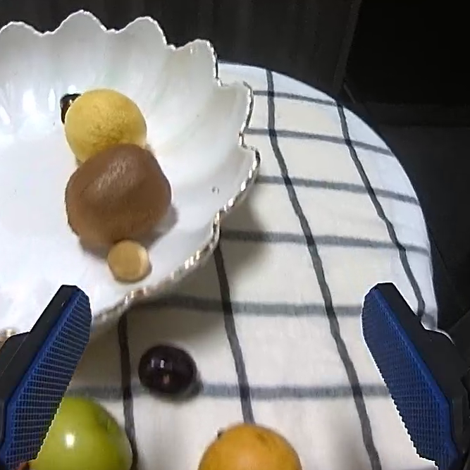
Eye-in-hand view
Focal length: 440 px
(1) How much is the distance from the brown fruit at pixel (x=119, y=194) to the cloth at pixel (x=330, y=223) in cm? Number only.
Solution: 14.5
(2) Can you estimate how wide the brown fruit at pixel (x=119, y=194) actually is in cm? Number only.
Solution: 6.3
(3) Need the farther of the brown fruit at pixel (x=119, y=194) and the dark cherry at pixel (x=166, y=369) from the camera.
Solution: brown fruit
